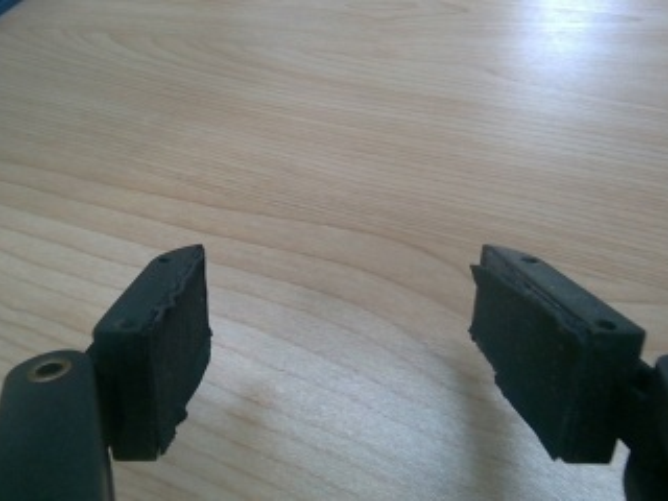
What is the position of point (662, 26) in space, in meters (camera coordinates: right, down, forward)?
(0.138, -0.095, 0.201)

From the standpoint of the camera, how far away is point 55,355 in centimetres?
6.2

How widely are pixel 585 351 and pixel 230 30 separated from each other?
23.0cm

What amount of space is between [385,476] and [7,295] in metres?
0.13

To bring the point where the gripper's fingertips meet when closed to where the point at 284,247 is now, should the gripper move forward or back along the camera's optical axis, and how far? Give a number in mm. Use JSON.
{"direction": "forward", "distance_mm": 35}

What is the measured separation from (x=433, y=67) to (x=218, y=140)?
9.7cm

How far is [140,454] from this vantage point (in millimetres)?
67

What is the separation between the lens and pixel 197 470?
0.357ft

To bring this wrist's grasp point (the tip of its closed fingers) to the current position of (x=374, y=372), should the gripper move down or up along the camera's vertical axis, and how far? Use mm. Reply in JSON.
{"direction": "down", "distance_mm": 26}

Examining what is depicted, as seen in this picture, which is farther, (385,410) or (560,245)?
(560,245)

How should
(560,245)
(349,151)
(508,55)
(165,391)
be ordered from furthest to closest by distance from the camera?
(508,55), (349,151), (560,245), (165,391)

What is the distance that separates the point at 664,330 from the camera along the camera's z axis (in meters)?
0.12

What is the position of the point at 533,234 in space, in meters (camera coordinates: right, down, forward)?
(0.061, -0.005, 0.144)

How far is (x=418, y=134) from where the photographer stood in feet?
0.57

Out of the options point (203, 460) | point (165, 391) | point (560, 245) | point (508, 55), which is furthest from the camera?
point (508, 55)

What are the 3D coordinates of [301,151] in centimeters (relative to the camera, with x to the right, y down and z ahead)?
(-1.3, -3.8, 17.4)

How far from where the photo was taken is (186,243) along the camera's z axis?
0.15m

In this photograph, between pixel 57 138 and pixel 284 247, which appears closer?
pixel 284 247

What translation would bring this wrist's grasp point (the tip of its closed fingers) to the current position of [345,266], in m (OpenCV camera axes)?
(0.003, -0.002, 0.029)

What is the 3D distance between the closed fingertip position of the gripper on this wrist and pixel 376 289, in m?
0.03

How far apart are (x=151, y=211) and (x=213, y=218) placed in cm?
2.5

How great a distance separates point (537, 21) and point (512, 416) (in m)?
0.18

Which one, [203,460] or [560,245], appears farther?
[560,245]

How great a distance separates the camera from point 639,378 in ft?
0.23

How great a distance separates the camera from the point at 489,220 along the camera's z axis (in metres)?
0.15

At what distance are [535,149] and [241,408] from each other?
0.13 m

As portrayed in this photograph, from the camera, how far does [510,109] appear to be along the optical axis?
17.8 cm
